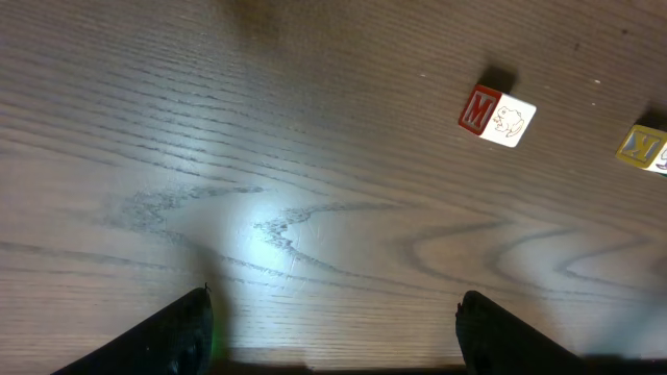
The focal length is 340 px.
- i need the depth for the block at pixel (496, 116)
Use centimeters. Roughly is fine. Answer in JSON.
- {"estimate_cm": 21}
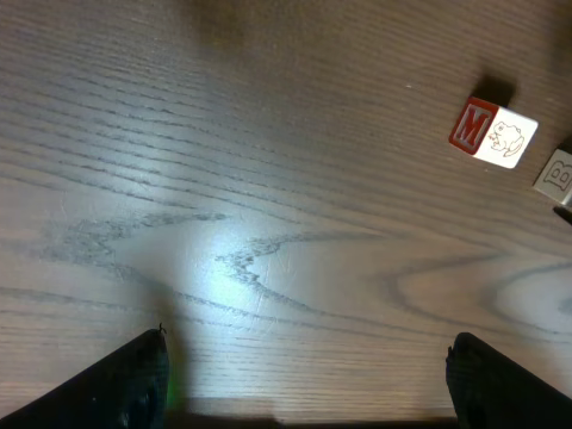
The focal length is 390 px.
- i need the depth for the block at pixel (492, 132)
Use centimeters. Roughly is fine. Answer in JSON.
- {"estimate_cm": 21}
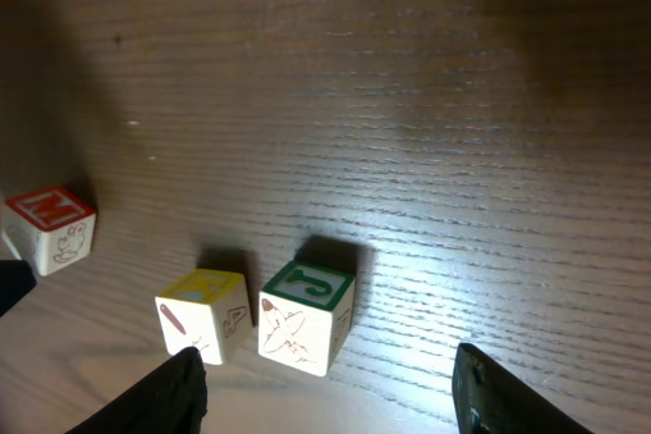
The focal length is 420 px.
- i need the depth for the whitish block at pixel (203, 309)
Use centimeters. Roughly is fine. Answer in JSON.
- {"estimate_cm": 17}
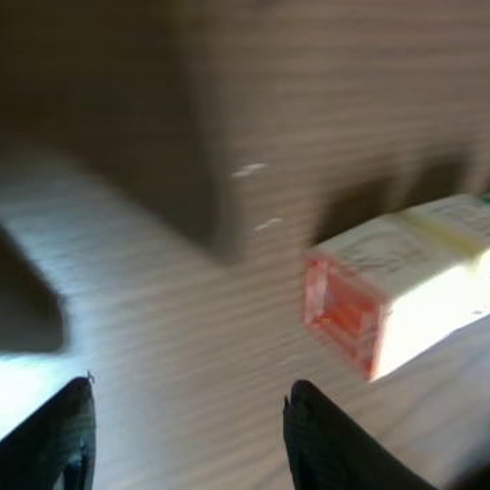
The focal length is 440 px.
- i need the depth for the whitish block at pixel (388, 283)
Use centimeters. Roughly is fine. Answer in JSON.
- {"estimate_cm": 11}
